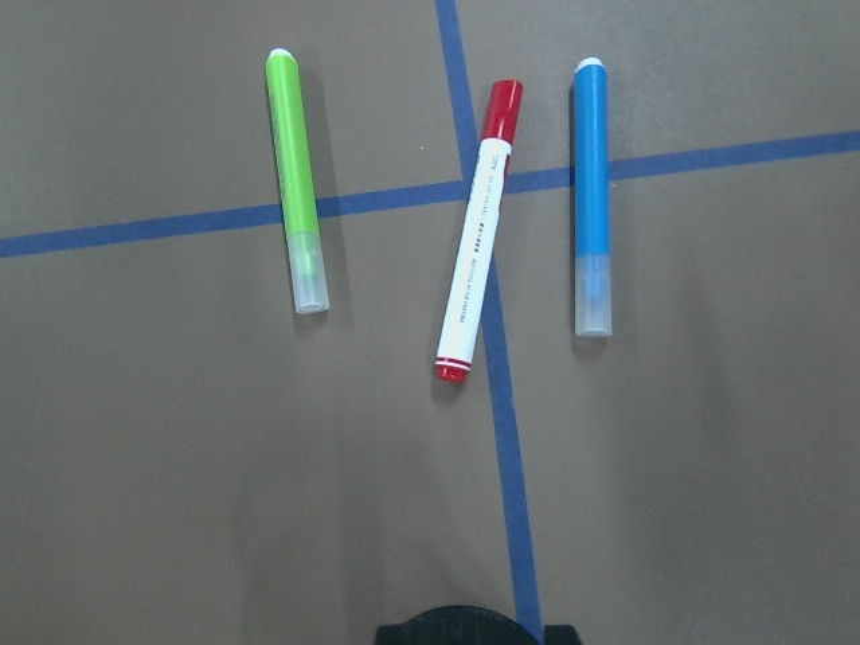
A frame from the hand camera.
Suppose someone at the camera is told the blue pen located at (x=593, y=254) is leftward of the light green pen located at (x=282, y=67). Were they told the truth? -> No
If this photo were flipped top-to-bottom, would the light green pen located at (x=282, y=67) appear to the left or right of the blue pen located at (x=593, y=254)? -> Left
